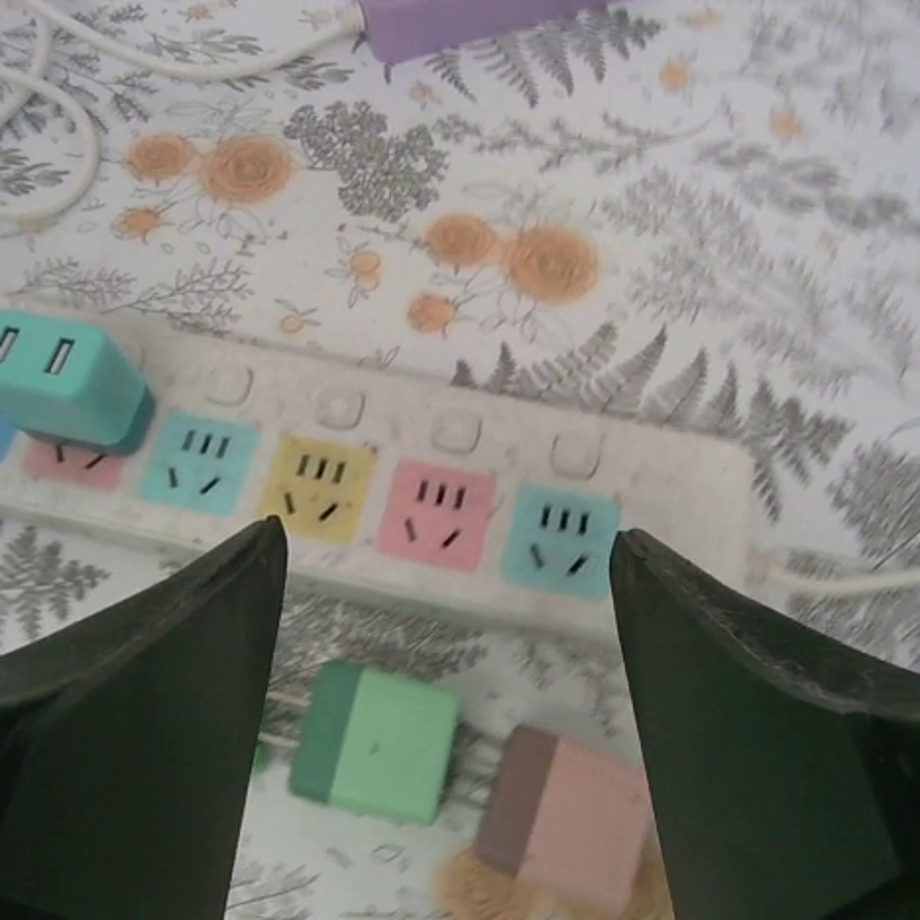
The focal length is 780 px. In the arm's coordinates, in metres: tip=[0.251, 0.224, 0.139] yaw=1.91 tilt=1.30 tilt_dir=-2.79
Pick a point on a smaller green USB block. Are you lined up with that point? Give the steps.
Smaller green USB block: pixel (376, 742)
Where the gripper would land if lowered vertically: (462, 658)
Offset right in the image ≈ -0.025 m
Offset up in the image ≈ -0.029 m
Image right, in the arm's axes = (cos(yaw), sin(yaw)) = (cos(1.91), sin(1.91)) = (-0.333, 0.943)
Image up, in the arm's axes = (-sin(yaw), cos(yaw)) = (-0.943, -0.333)
Move = offset right · image right + offset up · image up = -0.025 · (-0.333, 0.943) + (-0.029) · (-0.943, -0.333) = (0.036, -0.014) m
New position = tip + move = (0.251, 0.224) + (0.036, -0.014) = (0.287, 0.210) m
Length of the move = √(0.036² + (-0.014)²) = 0.039 m
Lined up (within 0.02 m)? 0.039 ≥ 0.02, so no
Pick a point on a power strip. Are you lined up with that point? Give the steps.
Power strip: pixel (462, 506)
Where the gripper would land if lowered vertically: (462, 658)
Offset right in the image ≈ 0.000 m
Offset up in the image ≈ 0.045 m
Image right, in the arm's axes = (cos(yaw), sin(yaw)) = (cos(1.91), sin(1.91)) = (-0.333, 0.943)
Image up, in the arm's axes = (-sin(yaw), cos(yaw)) = (-0.943, -0.333)
Move = offset right · image right + offset up · image up = 0.000 · (-0.333, 0.943) + 0.045 · (-0.943, -0.333) = (-0.042, -0.015) m
New position = tip + move = (0.251, 0.224) + (-0.042, -0.015) = (0.209, 0.209) m
Length of the move = √((-0.042)² + (-0.015)²) = 0.045 m
Lined up (within 0.02 m)? 0.045 ≥ 0.02, so no
